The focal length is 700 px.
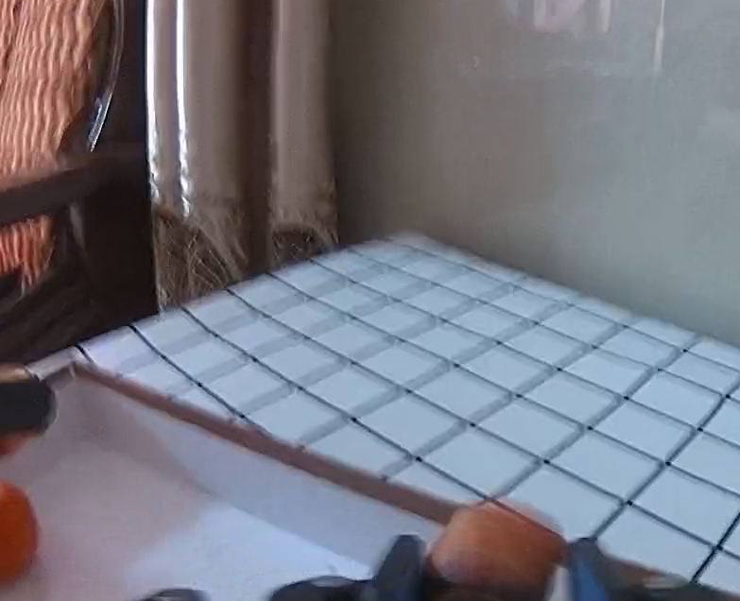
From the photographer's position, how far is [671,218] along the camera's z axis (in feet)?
1.55

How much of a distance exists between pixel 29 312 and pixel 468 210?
52.7 centimetres

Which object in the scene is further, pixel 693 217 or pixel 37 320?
pixel 37 320

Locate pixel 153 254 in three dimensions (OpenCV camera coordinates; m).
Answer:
(-0.254, -0.057, 0.800)

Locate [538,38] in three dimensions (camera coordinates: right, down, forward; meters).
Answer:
(0.124, -0.210, 0.520)

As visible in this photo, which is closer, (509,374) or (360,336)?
(509,374)

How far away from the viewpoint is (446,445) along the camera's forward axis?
0.35m

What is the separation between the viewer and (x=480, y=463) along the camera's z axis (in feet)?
1.09

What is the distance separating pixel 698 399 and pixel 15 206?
2.150 ft

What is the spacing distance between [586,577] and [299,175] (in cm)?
59.2

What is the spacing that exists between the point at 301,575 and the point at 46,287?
660 millimetres

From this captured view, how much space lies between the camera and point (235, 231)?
2.218 feet

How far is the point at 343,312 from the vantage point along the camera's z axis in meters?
0.50

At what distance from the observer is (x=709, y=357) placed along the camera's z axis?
422mm

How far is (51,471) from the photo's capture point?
0.33 m

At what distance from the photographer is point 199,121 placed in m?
0.63

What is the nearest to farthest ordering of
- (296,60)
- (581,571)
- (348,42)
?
(581,571), (296,60), (348,42)

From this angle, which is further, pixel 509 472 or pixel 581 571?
pixel 509 472

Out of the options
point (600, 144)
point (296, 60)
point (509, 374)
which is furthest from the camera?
point (296, 60)

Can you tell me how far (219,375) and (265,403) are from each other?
0.05 metres

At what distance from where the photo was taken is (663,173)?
47.0cm

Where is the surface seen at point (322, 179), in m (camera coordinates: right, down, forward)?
(-0.047, -0.117, 0.676)

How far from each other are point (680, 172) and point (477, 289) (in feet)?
0.57
